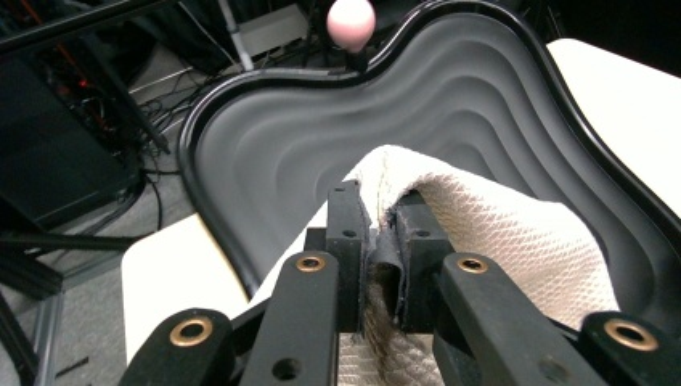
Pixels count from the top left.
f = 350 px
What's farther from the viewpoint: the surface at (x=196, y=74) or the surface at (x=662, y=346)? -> The surface at (x=196, y=74)
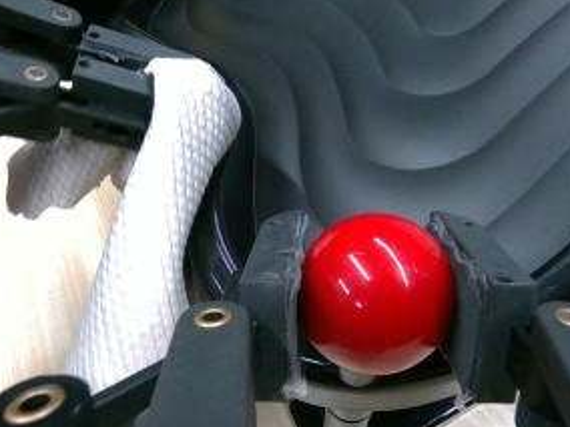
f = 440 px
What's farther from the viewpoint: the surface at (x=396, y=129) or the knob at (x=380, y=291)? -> The surface at (x=396, y=129)
